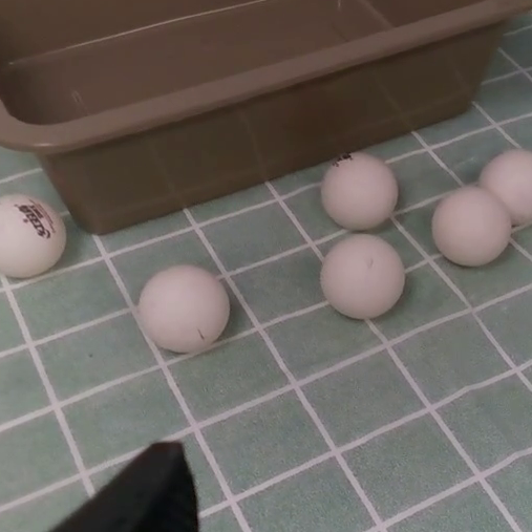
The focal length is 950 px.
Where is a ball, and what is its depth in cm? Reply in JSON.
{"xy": [19, 229], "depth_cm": 43.9}
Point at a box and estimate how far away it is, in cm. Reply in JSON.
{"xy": [200, 35], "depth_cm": 61.6}
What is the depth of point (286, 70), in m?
0.45
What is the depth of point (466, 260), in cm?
47.5
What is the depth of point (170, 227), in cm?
49.4
